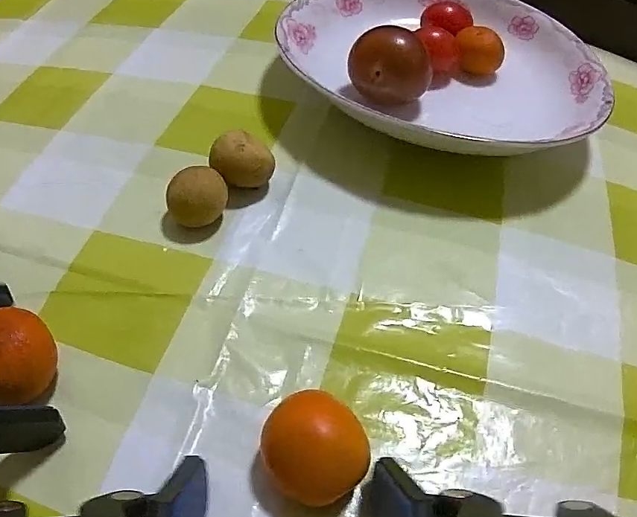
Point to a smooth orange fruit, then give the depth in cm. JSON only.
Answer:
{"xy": [314, 445], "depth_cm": 12.9}

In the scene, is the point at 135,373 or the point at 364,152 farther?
the point at 364,152

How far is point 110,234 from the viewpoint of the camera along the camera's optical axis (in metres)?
0.221

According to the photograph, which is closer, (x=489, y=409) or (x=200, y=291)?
(x=489, y=409)

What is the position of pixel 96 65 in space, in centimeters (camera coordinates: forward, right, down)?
(30.3, -13.3, -12.2)

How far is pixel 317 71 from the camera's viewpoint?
284 mm

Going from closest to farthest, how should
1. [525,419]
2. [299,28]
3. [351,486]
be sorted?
[351,486] < [525,419] < [299,28]

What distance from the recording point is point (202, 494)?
0.122 meters

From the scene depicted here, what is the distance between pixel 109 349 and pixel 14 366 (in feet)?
0.130

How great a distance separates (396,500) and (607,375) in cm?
12.3

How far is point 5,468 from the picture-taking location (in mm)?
153

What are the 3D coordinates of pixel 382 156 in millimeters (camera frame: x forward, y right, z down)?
(262, 31, -50)

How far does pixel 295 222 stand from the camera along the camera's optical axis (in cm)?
23.1

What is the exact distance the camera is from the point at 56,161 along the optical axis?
24.9cm

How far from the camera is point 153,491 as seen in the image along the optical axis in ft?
0.508

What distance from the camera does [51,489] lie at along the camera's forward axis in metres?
0.151

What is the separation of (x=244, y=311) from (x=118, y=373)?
2.02 inches

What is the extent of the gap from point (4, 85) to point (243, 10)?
0.164 meters
